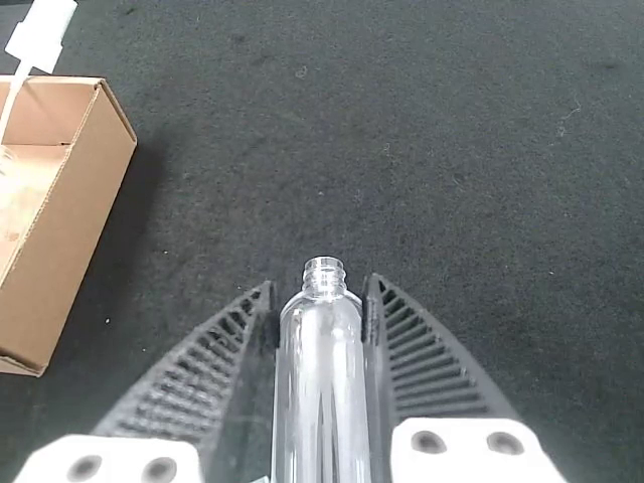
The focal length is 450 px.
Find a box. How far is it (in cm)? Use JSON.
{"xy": [61, 171], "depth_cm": 23.0}
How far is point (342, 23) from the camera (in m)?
0.350
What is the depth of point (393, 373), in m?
0.099
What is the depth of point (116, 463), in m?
0.075
